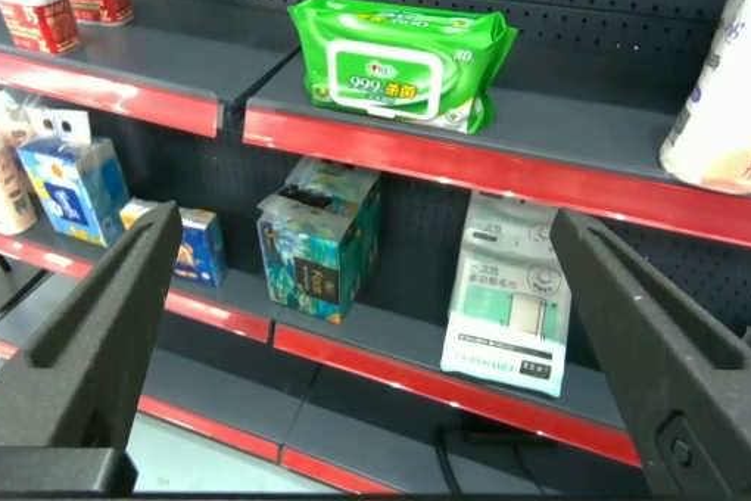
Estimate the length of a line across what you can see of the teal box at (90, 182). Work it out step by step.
True size ≈ 14.9 cm
Endpoints: (43, 205), (119, 169)
Size in the image = √((119 - 43)² + (205 - 169)²) = 84 px
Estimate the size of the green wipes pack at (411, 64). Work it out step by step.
True size ≈ 18.7 cm
Endpoints: (303, 53), (495, 74)
Size in the image = √((495 - 303)² + (74 - 53)²) = 193 px
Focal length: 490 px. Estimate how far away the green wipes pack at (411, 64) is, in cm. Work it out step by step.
Distance from the camera = focal length · true size / size in the image = 490 · 18.7 / 193 = 47.5 cm
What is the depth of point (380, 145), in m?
0.502
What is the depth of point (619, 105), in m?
0.540
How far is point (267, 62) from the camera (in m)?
0.603
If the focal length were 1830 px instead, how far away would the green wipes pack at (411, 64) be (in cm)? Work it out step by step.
Distance from the camera = focal length · true size / size in the image = 1830 · 18.7 / 193 = 177.3 cm
